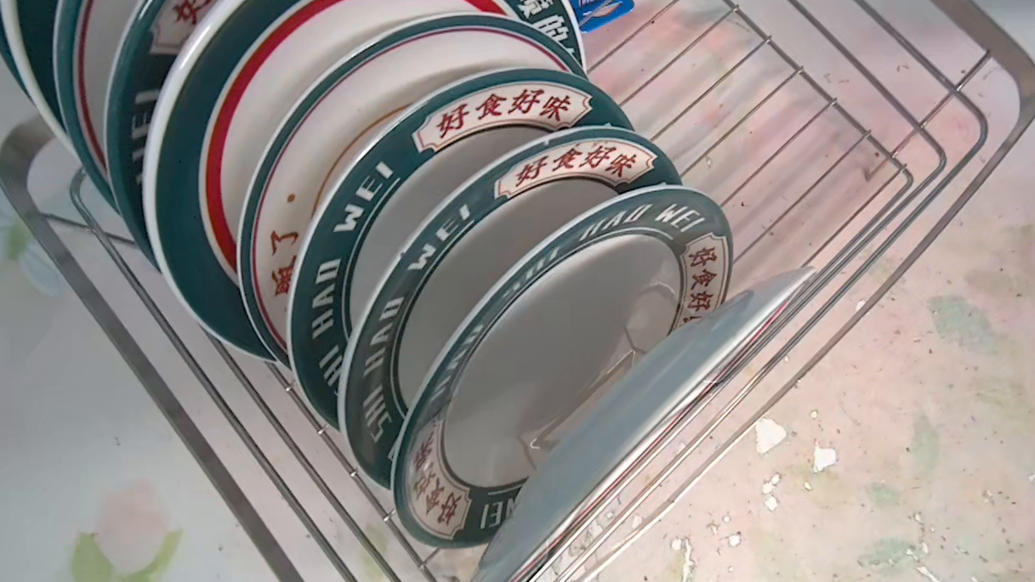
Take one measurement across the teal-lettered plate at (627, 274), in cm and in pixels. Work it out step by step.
True span ≈ 16.3 cm
Opposite edges: (396, 510), (704, 195)
Span in the image = √((704 − 396)² + (510 − 195)²) = 441 px
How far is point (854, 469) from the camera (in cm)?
34.9
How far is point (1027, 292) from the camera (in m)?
0.378
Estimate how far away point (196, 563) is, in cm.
32.4
